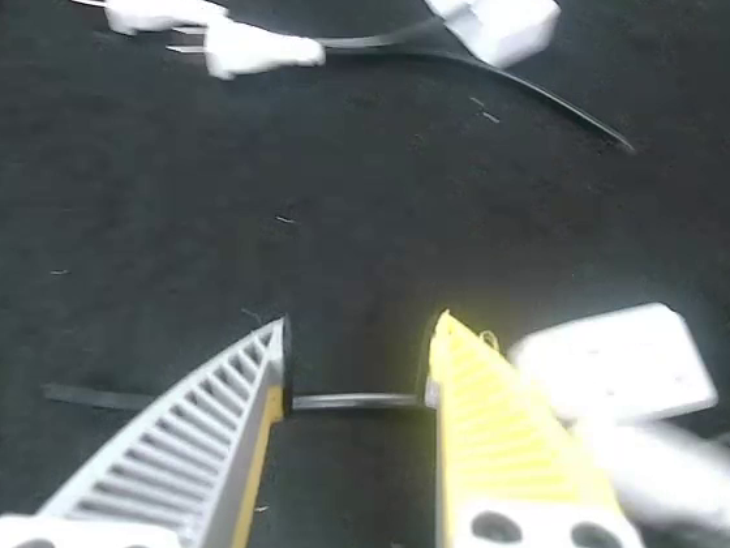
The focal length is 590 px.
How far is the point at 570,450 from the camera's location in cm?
8.3

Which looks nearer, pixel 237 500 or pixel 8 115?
pixel 237 500

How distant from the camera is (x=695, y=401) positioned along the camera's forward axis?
0.564 ft

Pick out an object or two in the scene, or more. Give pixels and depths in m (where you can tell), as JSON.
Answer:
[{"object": "thin black cord", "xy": [353, 401]}, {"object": "white block", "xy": [614, 362], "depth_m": 0.174}]

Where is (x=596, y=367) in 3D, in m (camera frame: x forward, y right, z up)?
(0.173, 0.066, -0.026)

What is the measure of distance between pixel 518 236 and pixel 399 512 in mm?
98

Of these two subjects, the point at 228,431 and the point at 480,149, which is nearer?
the point at 228,431

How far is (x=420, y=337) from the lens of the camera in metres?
0.189

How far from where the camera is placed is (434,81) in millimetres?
232

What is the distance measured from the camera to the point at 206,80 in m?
0.220

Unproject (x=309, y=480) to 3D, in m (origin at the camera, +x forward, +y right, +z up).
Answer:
(0.170, -0.016, -0.058)

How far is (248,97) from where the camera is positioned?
0.720 feet

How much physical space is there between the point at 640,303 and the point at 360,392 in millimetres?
99

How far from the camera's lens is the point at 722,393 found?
0.630ft

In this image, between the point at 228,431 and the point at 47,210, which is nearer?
the point at 228,431

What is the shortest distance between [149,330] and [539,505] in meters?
0.140

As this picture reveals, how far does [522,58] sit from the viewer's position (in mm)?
238
